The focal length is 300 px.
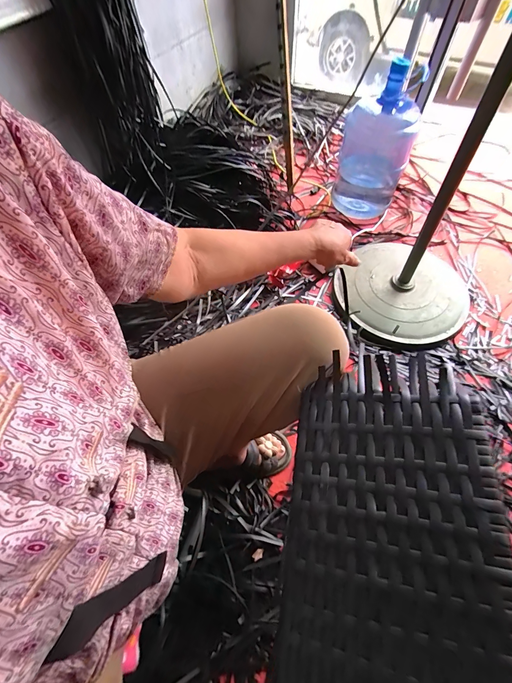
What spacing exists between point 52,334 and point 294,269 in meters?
0.956

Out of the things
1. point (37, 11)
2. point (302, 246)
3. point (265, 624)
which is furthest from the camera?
point (37, 11)

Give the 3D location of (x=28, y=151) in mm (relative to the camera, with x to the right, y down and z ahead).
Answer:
(-139, -116, 182)

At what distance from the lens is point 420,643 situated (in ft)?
0.751

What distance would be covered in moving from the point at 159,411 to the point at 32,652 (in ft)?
0.799

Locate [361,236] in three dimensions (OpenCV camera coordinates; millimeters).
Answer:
(424, -424, 1196)

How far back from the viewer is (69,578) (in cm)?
18.1

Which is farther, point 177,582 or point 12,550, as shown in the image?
point 177,582

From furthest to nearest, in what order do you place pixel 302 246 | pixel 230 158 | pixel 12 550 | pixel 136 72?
pixel 230 158
pixel 136 72
pixel 302 246
pixel 12 550

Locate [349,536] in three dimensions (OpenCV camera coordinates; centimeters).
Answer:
(8.7, 18.1, 27.6)

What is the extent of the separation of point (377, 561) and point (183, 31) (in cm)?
207.8

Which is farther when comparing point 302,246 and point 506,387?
point 506,387

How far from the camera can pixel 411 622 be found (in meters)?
0.236

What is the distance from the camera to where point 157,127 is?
3.876ft

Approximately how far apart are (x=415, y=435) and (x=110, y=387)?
29.6 cm

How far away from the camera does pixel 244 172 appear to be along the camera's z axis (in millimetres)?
1247

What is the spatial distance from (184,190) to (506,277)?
126.1cm

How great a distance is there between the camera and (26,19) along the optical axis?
871 millimetres

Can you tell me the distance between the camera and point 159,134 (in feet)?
3.893

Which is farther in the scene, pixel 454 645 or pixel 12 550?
pixel 454 645

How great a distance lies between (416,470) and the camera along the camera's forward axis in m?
0.288

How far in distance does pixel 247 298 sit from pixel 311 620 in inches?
34.72

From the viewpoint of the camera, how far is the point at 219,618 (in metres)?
0.601
